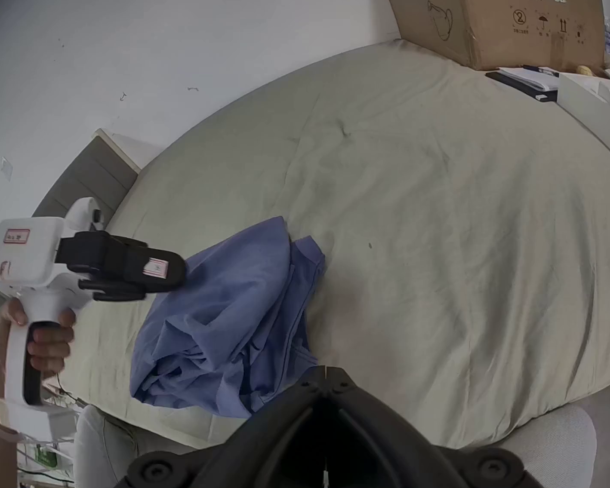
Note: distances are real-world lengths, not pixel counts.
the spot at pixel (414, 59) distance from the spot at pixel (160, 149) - 125.8 centimetres
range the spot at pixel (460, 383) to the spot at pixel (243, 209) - 34.2 centimetres
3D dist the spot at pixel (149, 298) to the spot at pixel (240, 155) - 33.2 centimetres
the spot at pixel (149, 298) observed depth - 35.7 centimetres
